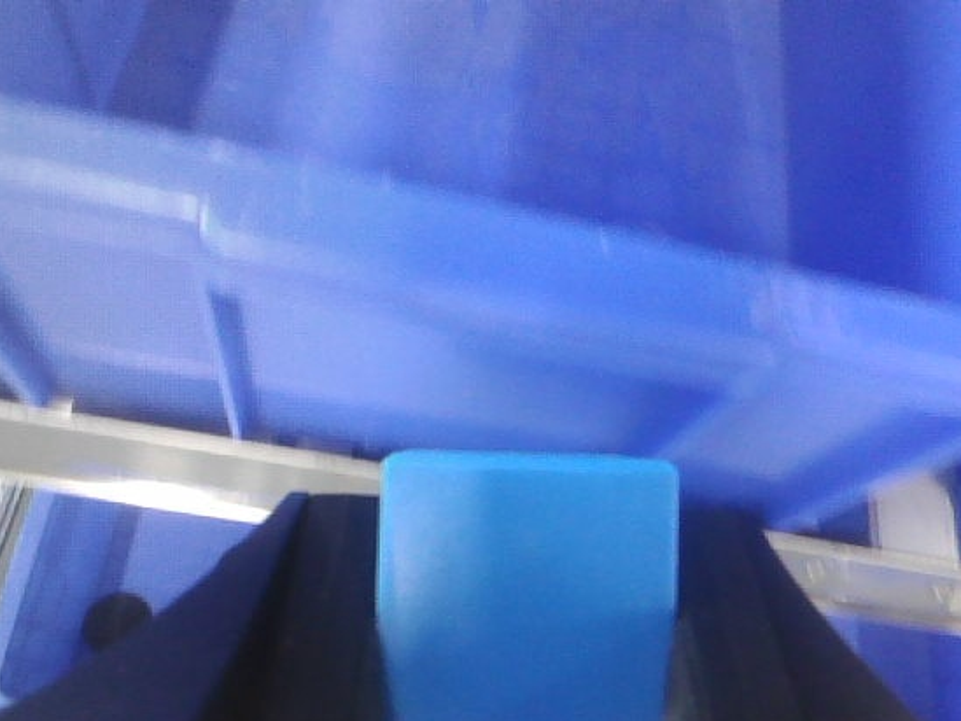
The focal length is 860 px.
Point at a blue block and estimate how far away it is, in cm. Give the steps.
Pixel: (527, 567)
Edges: (379, 608), (673, 616)
Apparent span = √((673 - 379)² + (616 - 608)²) = 294 px
Physical span ≈ 3.3 cm
Depth = focal length · physical span / apparent span = 860 · 3.3 / 294 = 9.7 cm
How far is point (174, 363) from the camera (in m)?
0.28
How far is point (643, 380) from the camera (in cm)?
22.1
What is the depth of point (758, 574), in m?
0.10
